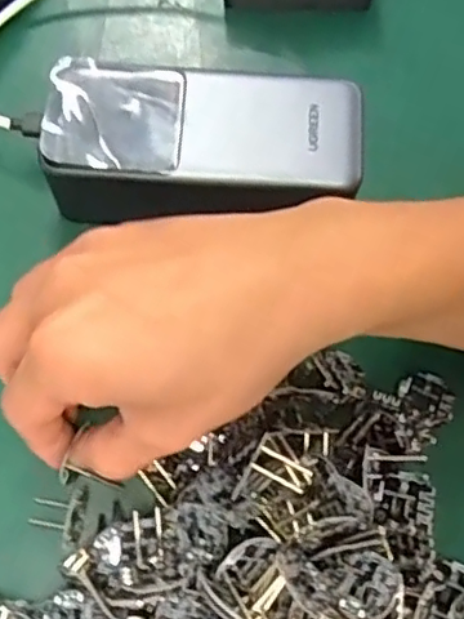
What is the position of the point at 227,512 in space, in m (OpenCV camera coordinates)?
(-0.002, 0.070, 0.265)

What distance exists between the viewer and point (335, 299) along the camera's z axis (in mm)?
234

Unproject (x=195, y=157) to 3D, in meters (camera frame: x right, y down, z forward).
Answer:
(-0.015, -0.062, 0.304)

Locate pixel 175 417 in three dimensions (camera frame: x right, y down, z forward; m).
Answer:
(-0.018, 0.034, 0.244)

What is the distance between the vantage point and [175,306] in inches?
8.94

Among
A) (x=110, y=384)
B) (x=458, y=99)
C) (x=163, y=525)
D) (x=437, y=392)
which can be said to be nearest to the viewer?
(x=110, y=384)

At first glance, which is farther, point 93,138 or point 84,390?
point 93,138

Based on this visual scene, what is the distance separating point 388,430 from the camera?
0.998 feet

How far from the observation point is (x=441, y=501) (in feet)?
1.048

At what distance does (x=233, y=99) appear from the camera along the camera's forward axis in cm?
31.0

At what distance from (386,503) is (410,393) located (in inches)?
2.18

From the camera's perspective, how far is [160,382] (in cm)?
23.3

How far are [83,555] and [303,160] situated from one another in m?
0.175

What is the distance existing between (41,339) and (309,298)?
0.083 m

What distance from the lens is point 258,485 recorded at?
0.910 feet

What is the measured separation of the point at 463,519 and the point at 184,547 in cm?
11.9

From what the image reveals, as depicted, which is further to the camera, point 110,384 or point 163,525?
point 163,525

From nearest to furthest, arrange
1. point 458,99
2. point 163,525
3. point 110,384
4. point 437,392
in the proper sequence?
point 110,384 < point 163,525 < point 437,392 < point 458,99

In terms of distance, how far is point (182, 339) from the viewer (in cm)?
22.9

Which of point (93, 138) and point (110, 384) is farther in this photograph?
point (93, 138)

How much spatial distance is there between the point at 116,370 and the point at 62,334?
0.020 meters

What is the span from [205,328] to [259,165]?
0.101 metres

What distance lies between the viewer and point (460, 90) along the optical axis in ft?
1.491
